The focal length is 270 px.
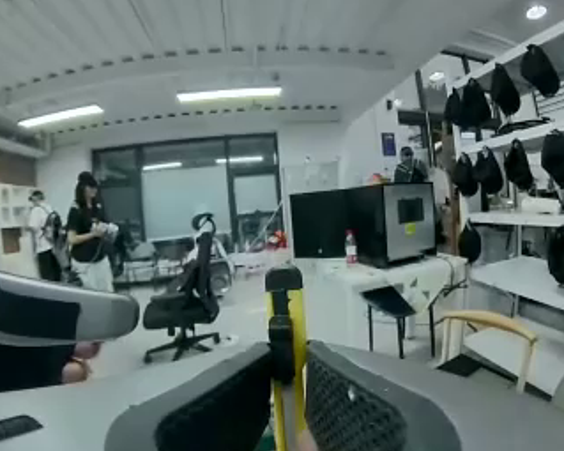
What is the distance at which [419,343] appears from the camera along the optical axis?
180.1 cm

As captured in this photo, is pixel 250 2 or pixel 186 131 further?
pixel 186 131

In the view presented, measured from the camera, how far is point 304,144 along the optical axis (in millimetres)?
4494

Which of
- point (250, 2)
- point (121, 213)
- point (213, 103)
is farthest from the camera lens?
point (121, 213)

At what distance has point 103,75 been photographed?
2.306m

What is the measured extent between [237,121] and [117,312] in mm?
4651

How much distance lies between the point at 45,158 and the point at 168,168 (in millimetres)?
2439

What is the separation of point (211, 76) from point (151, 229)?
278.4cm

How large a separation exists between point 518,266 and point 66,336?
2035mm

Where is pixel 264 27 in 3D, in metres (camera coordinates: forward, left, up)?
(2.131, 0.170, 1.848)

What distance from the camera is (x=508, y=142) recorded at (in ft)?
3.456

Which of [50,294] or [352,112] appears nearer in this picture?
[50,294]

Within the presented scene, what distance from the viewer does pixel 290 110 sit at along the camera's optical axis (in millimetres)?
4422

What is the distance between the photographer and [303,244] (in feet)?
5.921

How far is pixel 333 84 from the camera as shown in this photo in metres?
3.465

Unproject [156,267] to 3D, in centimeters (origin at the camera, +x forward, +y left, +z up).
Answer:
(412.8, 206.0, -70.6)

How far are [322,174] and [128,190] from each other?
3397 mm

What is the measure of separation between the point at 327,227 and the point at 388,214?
45.8 centimetres

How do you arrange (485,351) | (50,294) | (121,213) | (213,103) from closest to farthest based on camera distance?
(50,294) < (485,351) < (213,103) < (121,213)

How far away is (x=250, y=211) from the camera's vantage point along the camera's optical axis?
4.646 metres

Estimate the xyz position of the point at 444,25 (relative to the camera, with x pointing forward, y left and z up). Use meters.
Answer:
(1.869, -1.507, 1.845)

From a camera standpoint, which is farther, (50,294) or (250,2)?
(250,2)

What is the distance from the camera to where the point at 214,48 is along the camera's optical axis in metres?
2.382
